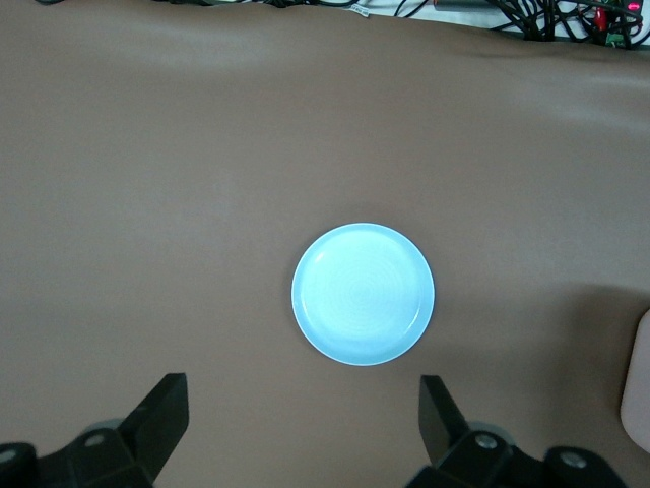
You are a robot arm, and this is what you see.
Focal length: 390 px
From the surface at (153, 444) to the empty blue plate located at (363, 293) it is 41.8 centimetres.
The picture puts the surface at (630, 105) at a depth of 53.5 centimetres.
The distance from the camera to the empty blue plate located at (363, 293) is 52.7 centimetres.
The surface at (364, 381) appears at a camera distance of 52.8 centimetres.
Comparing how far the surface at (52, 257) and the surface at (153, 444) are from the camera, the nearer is the surface at (153, 444).
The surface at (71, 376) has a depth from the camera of 53.5 centimetres.
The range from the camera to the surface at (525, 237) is 53.1 centimetres.
